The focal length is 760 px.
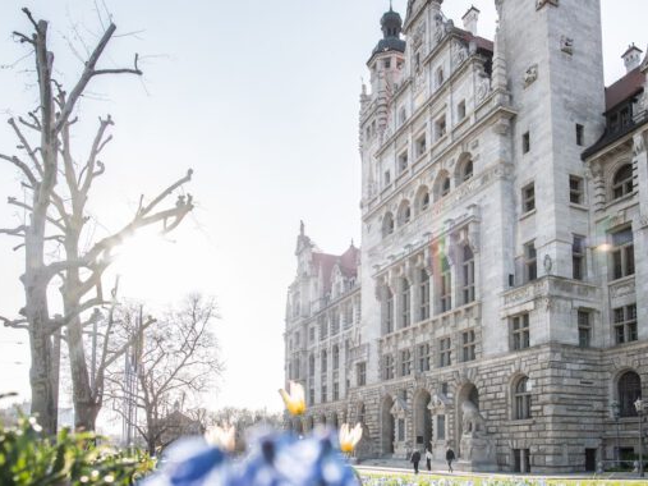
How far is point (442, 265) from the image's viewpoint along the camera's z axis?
45.1 meters

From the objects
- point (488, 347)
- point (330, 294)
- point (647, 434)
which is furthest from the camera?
point (330, 294)

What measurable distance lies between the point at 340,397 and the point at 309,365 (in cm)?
1023

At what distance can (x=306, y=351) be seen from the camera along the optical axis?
250 ft

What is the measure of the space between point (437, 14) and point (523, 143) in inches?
502

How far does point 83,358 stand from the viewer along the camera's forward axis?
42.7ft

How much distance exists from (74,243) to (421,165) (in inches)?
1466

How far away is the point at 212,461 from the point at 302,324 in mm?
76669

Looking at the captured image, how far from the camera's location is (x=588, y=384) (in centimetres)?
3487

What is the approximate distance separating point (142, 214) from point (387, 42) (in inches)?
2078

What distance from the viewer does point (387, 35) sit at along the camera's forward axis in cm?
6467

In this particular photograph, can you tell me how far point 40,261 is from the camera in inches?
389

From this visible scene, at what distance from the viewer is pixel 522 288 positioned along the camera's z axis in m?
37.0

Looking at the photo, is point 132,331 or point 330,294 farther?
point 330,294

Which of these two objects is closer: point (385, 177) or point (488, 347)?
point (488, 347)

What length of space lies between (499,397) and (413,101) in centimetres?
2162

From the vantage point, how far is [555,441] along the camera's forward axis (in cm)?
3357

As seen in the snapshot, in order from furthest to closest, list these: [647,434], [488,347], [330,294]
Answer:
[330,294], [488,347], [647,434]

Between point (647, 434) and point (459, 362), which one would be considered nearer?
point (647, 434)

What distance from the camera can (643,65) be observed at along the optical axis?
1413 inches

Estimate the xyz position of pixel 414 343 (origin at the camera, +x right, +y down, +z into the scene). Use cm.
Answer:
(557, 616, 4674)

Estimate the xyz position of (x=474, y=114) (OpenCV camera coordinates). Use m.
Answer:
(8.38, -7.14, 42.29)

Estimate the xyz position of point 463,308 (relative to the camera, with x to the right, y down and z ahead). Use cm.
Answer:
(761, 359, 4157)
